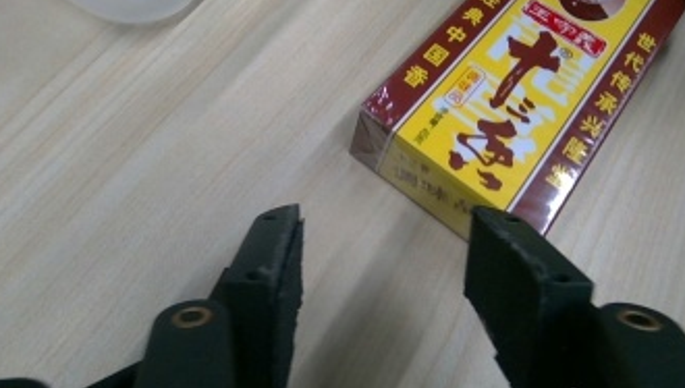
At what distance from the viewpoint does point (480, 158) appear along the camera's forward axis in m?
0.123

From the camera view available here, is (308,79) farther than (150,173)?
Yes

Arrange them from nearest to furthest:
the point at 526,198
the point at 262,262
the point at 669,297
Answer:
the point at 262,262 → the point at 526,198 → the point at 669,297

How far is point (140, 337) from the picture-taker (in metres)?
0.116

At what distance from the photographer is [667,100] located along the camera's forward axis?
0.562ft

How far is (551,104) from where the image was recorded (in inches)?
5.22

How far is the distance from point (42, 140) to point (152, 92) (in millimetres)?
35

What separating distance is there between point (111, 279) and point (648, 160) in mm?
179

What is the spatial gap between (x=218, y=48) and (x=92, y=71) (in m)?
0.040

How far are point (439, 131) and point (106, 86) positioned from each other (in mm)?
104

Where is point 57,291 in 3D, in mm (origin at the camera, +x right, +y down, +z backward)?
(-75, 26, -118)

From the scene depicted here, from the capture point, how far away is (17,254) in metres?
0.120

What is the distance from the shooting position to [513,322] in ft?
0.252

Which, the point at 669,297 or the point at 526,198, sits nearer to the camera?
the point at 526,198

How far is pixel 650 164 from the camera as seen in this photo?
0.158 meters

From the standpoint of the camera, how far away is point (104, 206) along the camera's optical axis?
12.8cm

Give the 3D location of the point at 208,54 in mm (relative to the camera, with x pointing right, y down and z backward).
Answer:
(-45, -47, -154)

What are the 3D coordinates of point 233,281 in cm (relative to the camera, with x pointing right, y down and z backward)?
(-1.7, 1.4, -7.1)

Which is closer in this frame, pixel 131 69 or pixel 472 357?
pixel 472 357

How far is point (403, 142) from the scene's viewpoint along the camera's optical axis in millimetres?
124

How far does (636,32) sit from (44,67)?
19.2 cm

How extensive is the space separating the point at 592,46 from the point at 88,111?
0.159 meters

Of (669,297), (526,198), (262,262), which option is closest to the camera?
(262,262)
